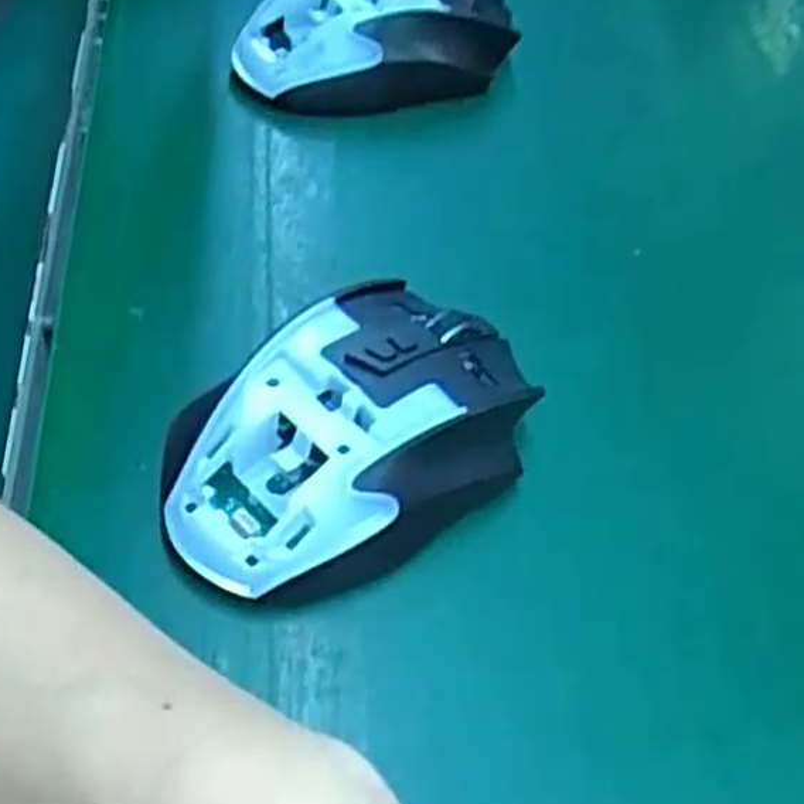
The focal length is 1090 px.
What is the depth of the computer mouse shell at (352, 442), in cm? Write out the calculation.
Edges: (183, 566), (504, 337)
True span ≈ 10.8 cm
Span in pixels = √((504 − 183)² + (566 − 337)²) = 394 px
Distance = focal length × true span ÷ span in pixels = 1090 × 10.8 ÷ 394 = 29.9 cm
